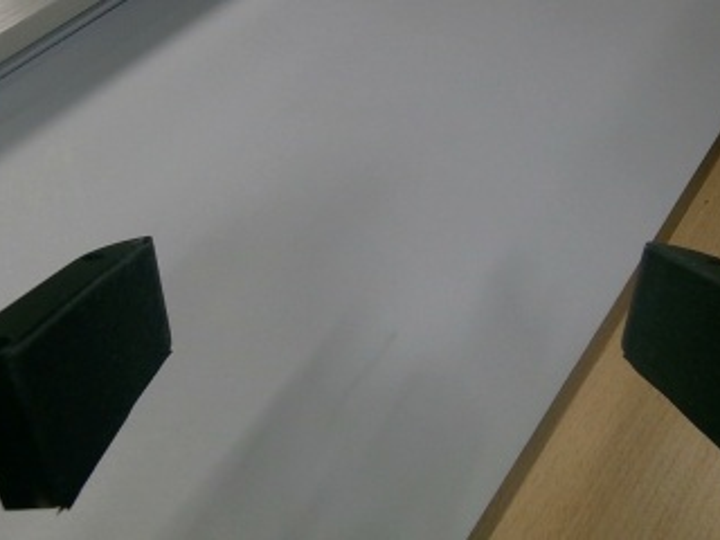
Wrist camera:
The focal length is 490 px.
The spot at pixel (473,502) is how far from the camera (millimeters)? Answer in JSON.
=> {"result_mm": 118}
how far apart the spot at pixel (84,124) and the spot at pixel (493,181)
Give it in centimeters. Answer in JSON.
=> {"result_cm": 15.9}
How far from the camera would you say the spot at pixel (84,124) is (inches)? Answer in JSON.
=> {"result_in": 7.6}
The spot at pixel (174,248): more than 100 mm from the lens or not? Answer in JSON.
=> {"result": true}
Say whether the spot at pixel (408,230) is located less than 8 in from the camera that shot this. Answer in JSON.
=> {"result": true}
